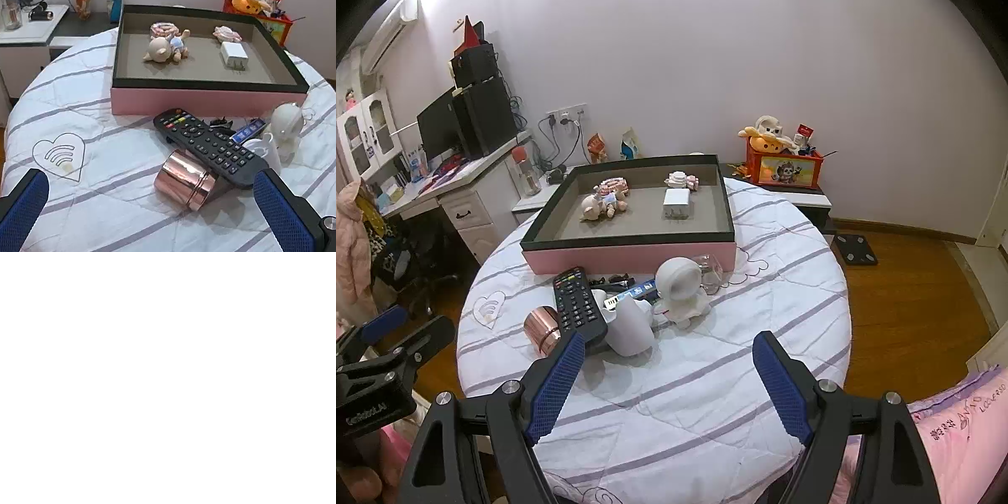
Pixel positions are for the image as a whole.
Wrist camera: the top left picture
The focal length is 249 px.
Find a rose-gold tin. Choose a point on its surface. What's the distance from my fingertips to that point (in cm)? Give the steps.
Where the fingertips would meet: at (148, 164), depth ~ 13.1 cm
Rose-gold tin: at (187, 184), depth ~ 21.8 cm
Forward = object depth - fingertip depth = 21.8 - 13.1 = 8.7 cm
Right of the fingertips ~ 3.6 cm
Down from the fingertips ~ 4.4 cm
Distance = sqrt(forward**2 + right**2 + down**2) = sqrt(8.7**2 + 3.6**2 + 4.4**2) = 10.4 cm
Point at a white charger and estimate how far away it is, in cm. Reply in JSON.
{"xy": [233, 55], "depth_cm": 40.5}
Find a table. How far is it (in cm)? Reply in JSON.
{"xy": [114, 237], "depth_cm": 20.6}
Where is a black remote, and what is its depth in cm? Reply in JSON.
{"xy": [211, 146], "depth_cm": 24.7}
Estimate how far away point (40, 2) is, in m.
1.166
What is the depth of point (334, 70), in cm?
153.9
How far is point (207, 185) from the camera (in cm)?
21.7
